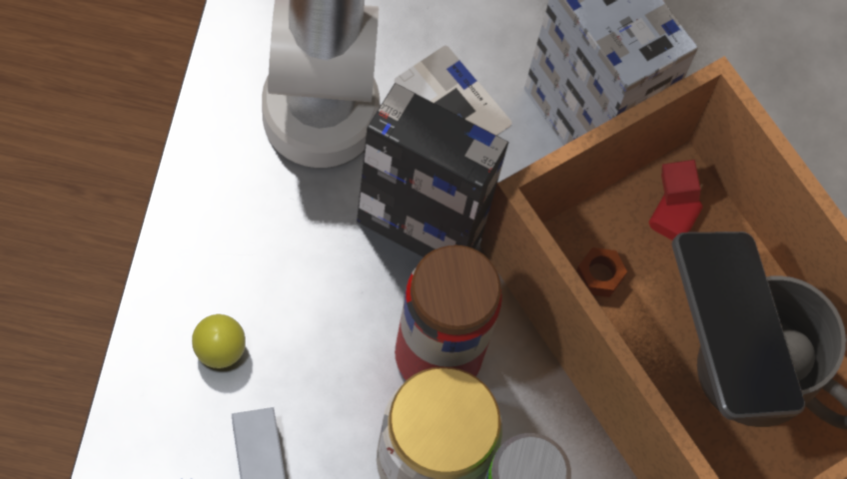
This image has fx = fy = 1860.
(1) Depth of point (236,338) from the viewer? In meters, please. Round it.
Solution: 1.3m
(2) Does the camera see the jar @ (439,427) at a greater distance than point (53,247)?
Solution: No
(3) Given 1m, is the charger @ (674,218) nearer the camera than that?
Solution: No
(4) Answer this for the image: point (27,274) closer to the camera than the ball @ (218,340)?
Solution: No
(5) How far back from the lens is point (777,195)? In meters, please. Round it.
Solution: 1.4m
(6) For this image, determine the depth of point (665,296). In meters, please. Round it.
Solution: 1.4m
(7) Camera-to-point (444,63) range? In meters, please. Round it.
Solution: 1.5m
